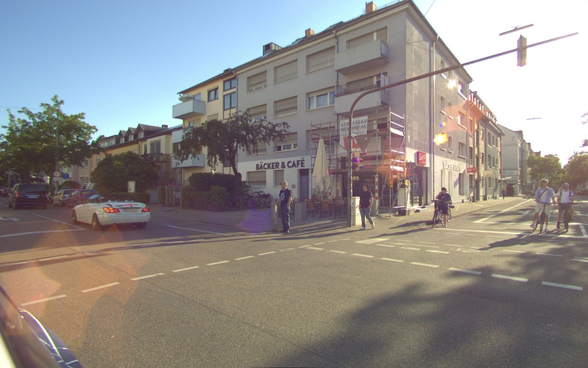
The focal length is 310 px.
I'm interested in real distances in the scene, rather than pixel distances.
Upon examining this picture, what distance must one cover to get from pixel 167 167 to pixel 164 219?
2417 cm

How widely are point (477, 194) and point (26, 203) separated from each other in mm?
42205

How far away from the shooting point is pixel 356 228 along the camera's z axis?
475 inches

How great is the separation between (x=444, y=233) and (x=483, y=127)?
3408 centimetres

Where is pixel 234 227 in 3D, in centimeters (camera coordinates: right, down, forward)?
(-220, 174, 1225)

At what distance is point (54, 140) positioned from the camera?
32746mm

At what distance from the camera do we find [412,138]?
19.0m

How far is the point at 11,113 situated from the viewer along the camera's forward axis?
3143 cm

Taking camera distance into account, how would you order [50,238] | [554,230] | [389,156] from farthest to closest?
[389,156] > [554,230] > [50,238]

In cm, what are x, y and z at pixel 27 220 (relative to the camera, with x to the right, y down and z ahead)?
(-1163, 164, 1355)

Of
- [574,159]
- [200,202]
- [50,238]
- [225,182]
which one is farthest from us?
[574,159]

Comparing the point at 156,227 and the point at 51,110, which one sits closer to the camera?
the point at 156,227

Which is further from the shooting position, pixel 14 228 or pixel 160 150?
pixel 160 150

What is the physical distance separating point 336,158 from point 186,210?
415 inches

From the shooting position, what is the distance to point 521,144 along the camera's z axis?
77.2 metres

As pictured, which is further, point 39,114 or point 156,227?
point 39,114

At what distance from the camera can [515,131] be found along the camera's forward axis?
71.5 m

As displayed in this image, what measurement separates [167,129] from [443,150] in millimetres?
33026

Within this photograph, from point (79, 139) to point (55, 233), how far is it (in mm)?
29130

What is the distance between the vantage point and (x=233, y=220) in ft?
46.2

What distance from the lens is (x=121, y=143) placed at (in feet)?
152

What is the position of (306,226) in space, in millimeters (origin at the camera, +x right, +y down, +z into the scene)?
(670, 1677, 12212)

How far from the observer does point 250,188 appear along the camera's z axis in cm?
2719
